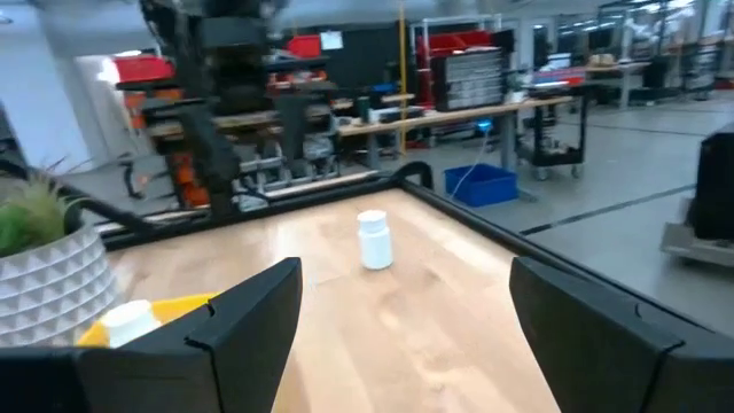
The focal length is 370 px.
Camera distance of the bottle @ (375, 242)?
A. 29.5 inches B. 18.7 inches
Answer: B
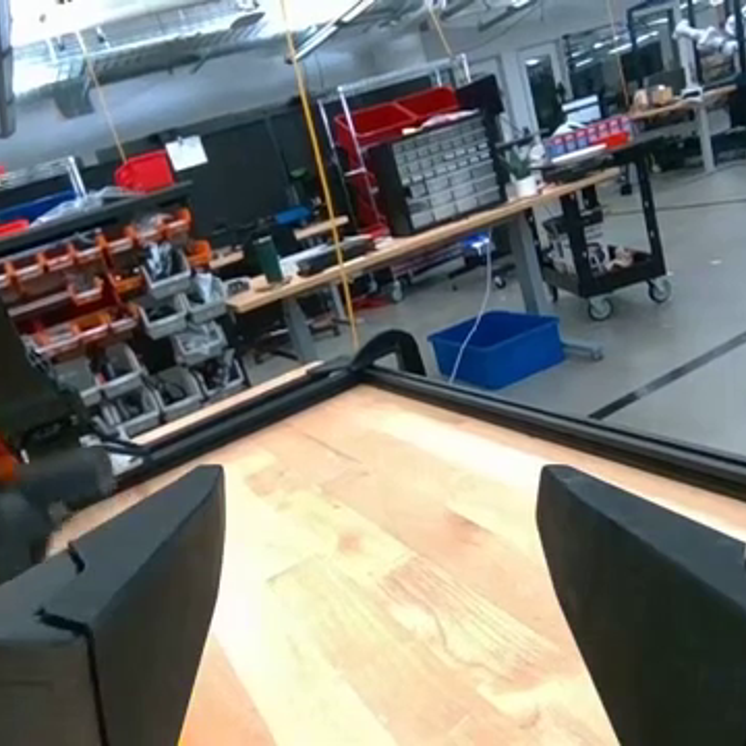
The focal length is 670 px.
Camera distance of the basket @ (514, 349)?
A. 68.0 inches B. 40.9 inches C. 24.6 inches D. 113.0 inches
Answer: D
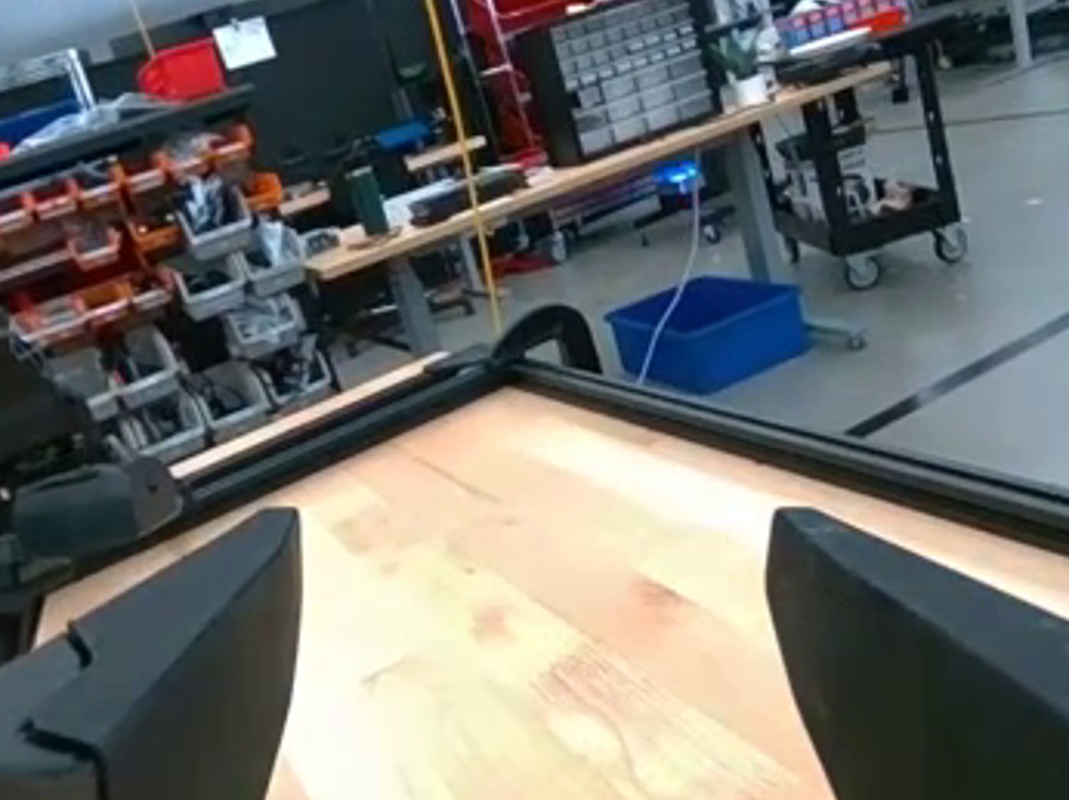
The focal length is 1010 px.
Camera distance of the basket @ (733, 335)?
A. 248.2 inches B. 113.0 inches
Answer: B
